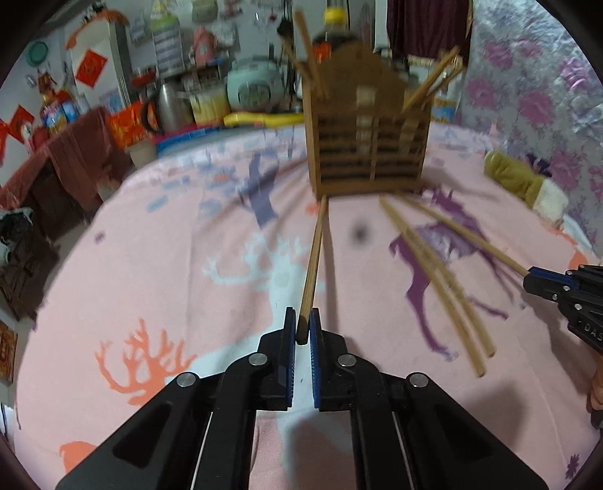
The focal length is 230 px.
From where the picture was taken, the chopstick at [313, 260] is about 18 cm away.
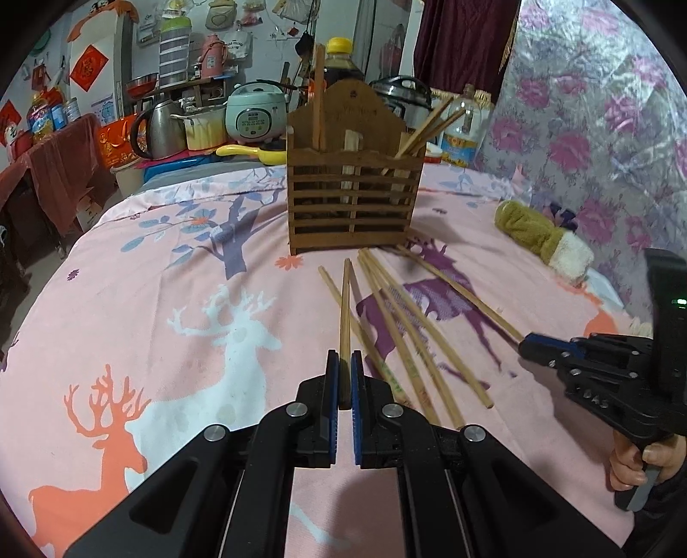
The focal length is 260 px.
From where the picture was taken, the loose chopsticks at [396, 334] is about 21 cm away.
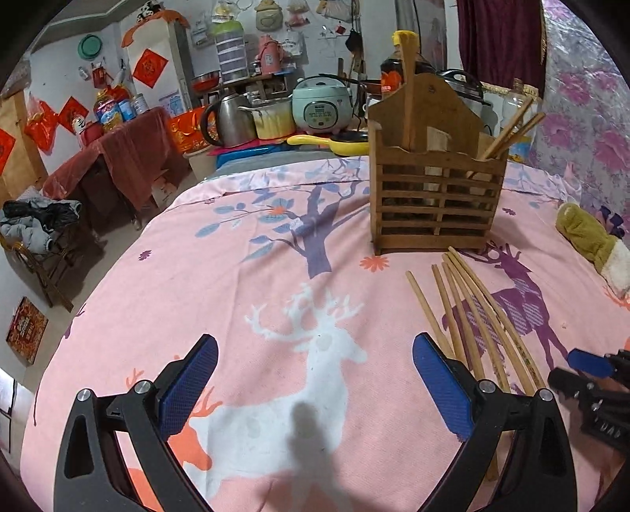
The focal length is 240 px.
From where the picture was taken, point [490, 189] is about 20 cm away.
